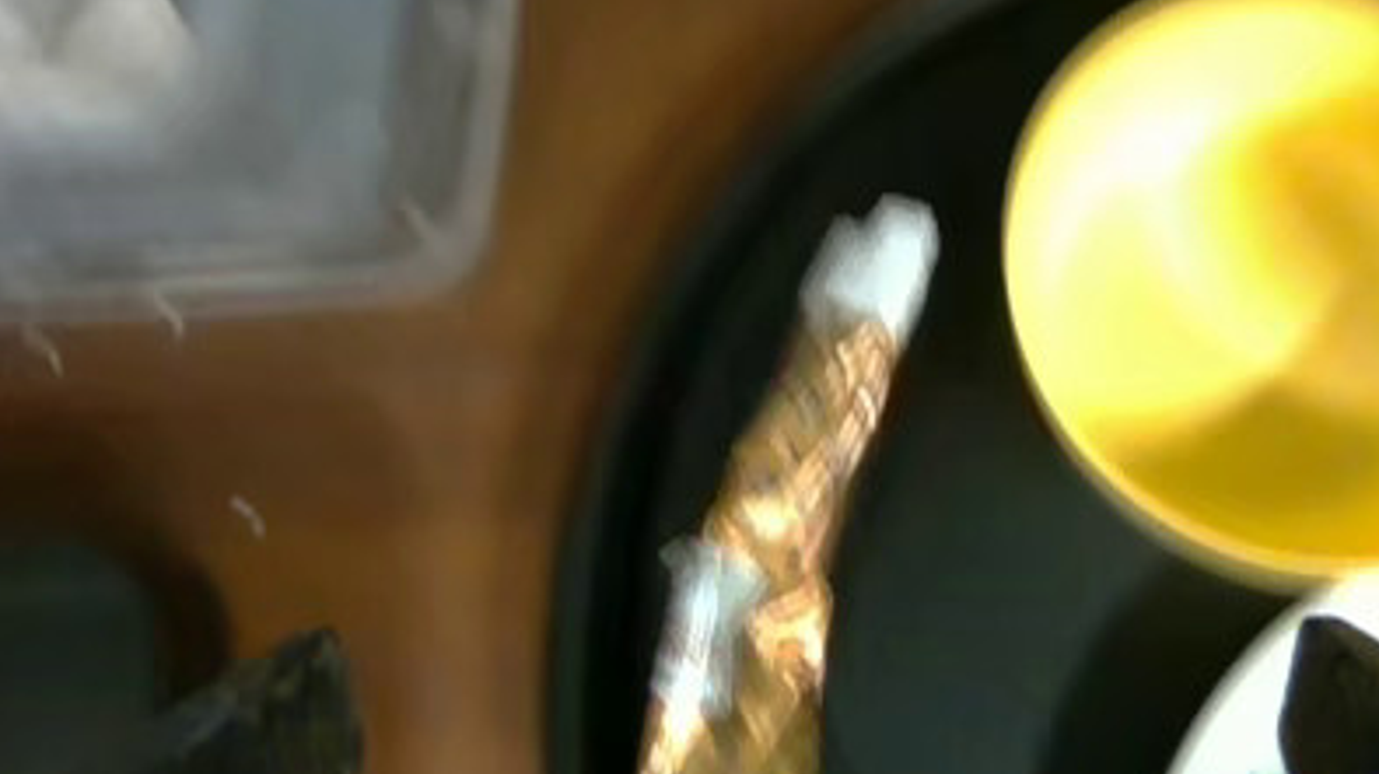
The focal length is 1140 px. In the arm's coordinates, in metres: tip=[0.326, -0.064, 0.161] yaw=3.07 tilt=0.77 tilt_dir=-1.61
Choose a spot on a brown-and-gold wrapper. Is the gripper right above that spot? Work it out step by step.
Brown-and-gold wrapper: pixel (775, 579)
Spot straight below the gripper: (845, 664)
Offset right in the image ≈ -0.014 m
Offset up in the image ≈ 0.017 m
Image right, in the arm's axes = (cos(yaw), sin(yaw)) = (cos(3.07), sin(3.07)) = (-0.997, 0.072)
Image up, in the arm's axes = (-sin(yaw), cos(yaw)) = (-0.072, -0.997)
Move = offset right · image right + offset up · image up = -0.014 · (-0.997, 0.072) + 0.017 · (-0.072, -0.997) = (0.013, -0.018) m
Target = tip + move = (0.326, -0.064) + (0.013, -0.018) = (0.339, -0.082) m
Length of the move = √(0.013² + (-0.018)²) = 0.022 m
Lined up (within 0.02 m)? 0.022 ≥ 0.02, so no
